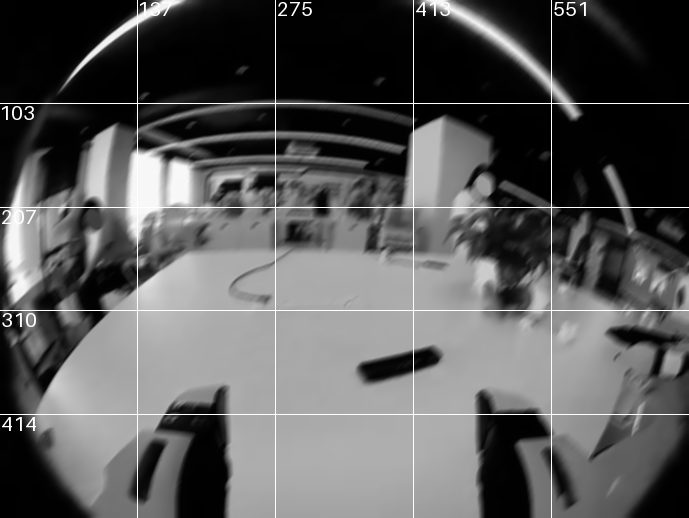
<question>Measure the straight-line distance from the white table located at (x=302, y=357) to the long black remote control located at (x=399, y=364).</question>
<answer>about 16.3 cm</answer>
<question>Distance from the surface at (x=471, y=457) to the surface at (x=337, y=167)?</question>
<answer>about 478.3 cm</answer>
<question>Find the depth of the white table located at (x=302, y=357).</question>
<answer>about 36.0 cm</answer>
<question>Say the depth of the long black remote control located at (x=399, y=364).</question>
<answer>about 34.8 cm</answer>
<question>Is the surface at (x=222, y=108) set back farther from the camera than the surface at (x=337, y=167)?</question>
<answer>no</answer>
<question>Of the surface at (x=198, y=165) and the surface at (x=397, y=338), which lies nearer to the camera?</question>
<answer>the surface at (x=397, y=338)</answer>
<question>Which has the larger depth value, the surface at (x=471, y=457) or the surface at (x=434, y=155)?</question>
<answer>the surface at (x=434, y=155)</answer>
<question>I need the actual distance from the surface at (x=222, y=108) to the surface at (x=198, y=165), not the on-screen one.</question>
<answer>about 196.8 cm</answer>
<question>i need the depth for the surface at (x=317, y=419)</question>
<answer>about 24.2 cm</answer>
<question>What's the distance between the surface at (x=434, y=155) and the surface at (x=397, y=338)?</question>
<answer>about 299.5 cm</answer>
